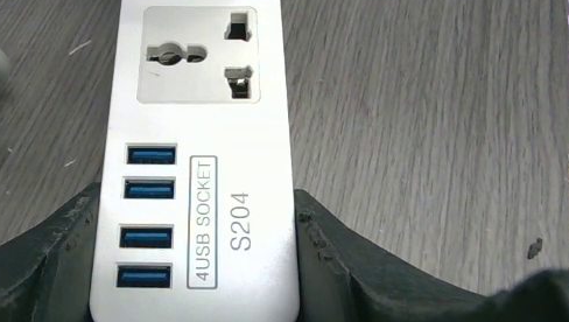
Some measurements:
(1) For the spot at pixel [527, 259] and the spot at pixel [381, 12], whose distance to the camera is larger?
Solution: Of the spot at pixel [527, 259] and the spot at pixel [381, 12], the more remote from the camera is the spot at pixel [381, 12].
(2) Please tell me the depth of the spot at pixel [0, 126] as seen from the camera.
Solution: The photo places the spot at pixel [0, 126] at a depth of 16.0 centimeters.
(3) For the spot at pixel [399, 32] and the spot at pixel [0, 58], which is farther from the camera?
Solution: Looking at the spot at pixel [399, 32] and the spot at pixel [0, 58], the one further back is the spot at pixel [399, 32].
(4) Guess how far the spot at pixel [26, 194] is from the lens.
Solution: The camera depth at the spot at pixel [26, 194] is 15.1 centimeters.
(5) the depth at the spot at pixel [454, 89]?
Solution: From the lens, the spot at pixel [454, 89] is about 18.9 centimeters away.
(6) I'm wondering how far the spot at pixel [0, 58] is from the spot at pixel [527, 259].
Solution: The distance separating the spot at pixel [527, 259] and the spot at pixel [0, 58] is roughly 17.2 centimeters.
